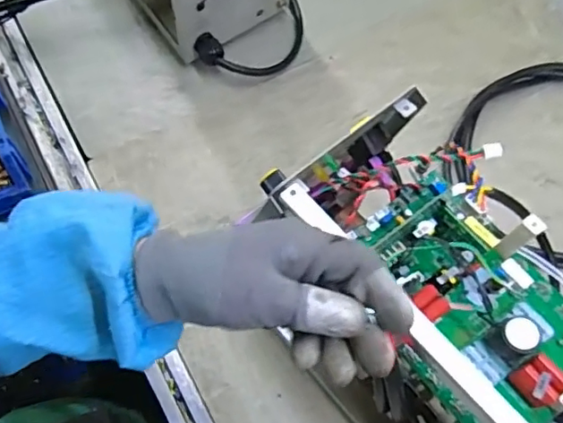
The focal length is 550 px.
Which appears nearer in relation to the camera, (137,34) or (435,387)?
(435,387)

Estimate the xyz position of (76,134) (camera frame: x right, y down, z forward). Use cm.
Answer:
(-24.8, -8.8, 65.8)

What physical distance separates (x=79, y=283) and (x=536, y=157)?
0.556 metres

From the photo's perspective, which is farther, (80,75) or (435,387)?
(80,75)

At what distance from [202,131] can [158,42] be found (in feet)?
0.480

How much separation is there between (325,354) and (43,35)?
0.594 m

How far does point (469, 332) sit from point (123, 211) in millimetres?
249

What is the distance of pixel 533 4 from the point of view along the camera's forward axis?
2.523ft

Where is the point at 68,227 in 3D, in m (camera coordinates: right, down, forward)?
(-0.117, 0.009, 0.293)

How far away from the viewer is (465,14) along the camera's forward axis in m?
0.751

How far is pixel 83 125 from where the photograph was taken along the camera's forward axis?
26.19 inches

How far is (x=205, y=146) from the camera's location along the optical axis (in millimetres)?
649

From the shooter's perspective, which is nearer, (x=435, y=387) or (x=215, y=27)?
(x=435, y=387)

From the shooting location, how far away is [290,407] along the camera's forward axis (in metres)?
0.537

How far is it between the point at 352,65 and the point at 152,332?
1.563 ft

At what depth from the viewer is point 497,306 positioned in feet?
1.311

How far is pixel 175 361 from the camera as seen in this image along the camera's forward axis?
21.54 inches

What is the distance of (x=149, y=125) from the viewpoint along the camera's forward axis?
0.658m

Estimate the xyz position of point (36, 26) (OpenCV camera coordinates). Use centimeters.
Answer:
(-30.9, -22.5, 70.3)

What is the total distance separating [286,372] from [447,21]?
0.472m

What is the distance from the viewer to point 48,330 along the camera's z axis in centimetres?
31.4
